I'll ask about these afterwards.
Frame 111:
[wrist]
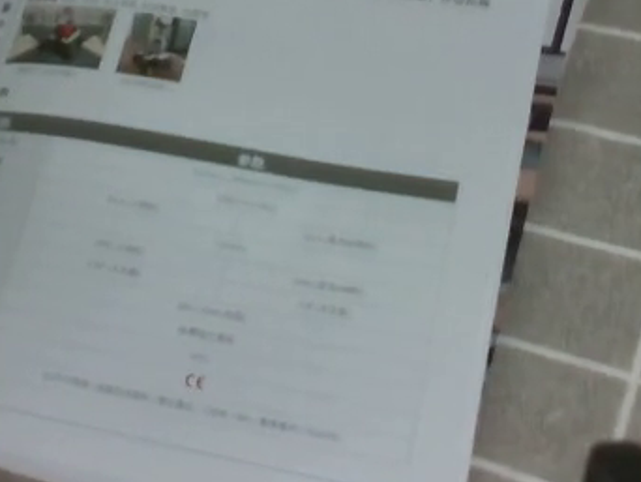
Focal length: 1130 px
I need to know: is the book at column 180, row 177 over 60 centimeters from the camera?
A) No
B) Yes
A
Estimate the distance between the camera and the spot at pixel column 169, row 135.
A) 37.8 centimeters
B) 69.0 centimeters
A
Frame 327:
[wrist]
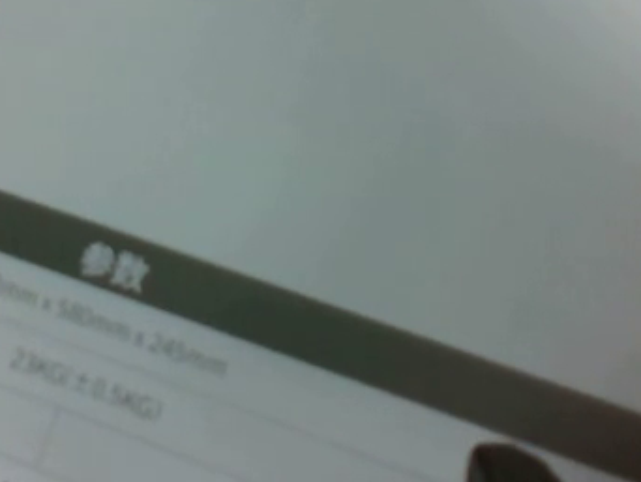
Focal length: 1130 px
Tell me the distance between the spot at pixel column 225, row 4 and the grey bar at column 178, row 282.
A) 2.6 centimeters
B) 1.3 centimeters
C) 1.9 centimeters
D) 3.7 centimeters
D
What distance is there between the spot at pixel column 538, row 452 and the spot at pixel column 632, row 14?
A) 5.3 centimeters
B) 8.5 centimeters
A
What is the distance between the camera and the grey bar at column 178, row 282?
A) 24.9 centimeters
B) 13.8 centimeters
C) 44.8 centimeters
B
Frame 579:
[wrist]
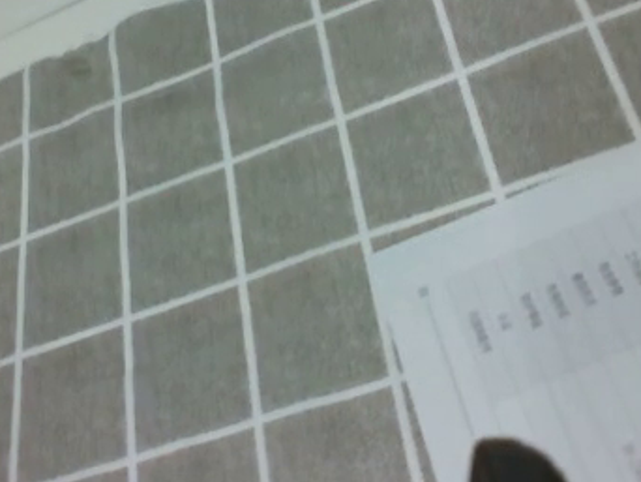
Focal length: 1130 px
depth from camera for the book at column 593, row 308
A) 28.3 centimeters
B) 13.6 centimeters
A
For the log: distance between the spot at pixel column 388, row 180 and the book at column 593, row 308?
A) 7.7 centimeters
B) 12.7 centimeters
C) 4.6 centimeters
A
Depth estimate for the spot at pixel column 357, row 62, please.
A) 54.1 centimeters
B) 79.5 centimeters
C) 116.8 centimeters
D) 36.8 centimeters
D
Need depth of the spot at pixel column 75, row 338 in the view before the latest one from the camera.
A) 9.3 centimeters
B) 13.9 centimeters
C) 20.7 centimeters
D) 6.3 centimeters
B
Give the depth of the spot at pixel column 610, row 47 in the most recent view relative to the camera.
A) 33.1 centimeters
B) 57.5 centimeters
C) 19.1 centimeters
A
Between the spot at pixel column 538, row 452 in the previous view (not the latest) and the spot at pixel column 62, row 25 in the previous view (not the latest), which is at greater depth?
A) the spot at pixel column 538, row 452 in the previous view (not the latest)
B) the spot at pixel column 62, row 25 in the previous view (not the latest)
B
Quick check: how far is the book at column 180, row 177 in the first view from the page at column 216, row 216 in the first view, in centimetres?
1.8 centimeters
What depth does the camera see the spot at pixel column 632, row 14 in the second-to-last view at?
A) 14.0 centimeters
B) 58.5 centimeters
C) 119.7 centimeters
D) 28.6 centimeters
A
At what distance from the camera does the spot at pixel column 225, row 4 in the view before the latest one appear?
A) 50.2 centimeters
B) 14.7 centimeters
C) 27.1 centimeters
B
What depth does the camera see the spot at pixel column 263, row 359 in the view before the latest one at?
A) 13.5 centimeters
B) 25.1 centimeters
A
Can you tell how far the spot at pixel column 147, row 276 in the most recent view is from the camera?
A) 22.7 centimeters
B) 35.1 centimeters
B
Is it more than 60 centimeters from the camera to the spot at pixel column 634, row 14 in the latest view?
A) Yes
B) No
B
